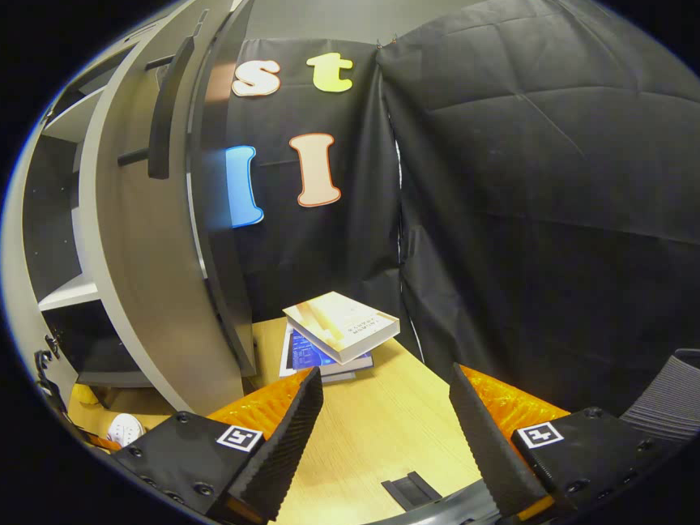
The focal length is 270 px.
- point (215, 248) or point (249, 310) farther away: point (249, 310)
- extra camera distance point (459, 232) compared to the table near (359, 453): 407 millimeters
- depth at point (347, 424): 384 millimeters
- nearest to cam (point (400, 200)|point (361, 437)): point (361, 437)
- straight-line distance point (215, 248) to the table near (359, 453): 435 millimeters
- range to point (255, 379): 505 millimeters
